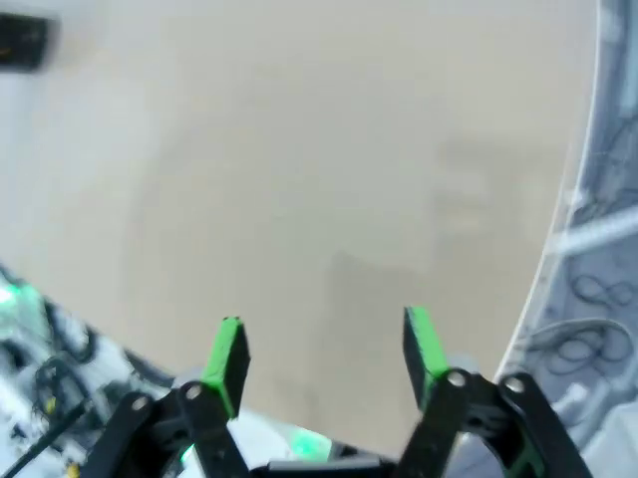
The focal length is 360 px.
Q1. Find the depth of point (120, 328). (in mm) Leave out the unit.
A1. 347

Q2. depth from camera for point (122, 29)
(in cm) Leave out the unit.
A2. 26.6

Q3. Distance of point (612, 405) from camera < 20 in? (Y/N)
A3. N.

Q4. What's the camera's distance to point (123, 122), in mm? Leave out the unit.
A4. 285

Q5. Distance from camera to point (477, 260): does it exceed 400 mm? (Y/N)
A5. N.

